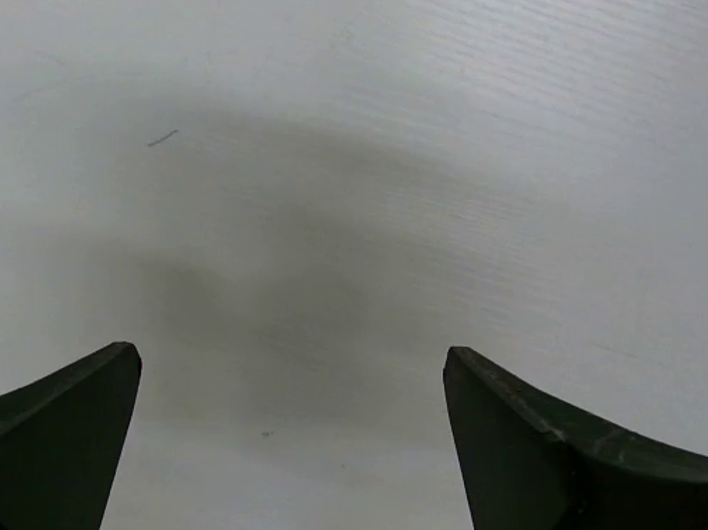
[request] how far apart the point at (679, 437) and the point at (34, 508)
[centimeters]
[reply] 24.5 cm
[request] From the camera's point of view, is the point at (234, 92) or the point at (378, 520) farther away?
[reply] The point at (378, 520)
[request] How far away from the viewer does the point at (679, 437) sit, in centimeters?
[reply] 23.9 cm
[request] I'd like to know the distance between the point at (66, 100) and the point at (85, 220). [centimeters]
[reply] 4.6 cm
